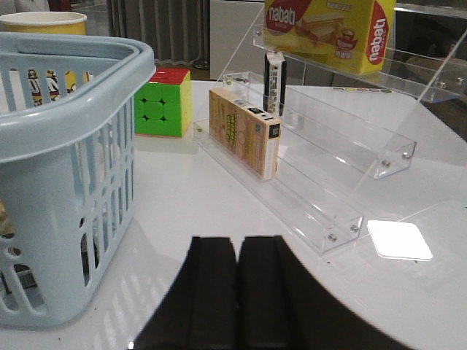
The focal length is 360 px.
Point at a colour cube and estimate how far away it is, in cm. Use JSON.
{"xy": [164, 102], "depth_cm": 56.8}
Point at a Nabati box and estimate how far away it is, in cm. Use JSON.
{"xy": [328, 30], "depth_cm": 43.8}
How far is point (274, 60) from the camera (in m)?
0.469
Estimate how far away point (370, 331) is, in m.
0.067
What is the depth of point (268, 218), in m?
0.417
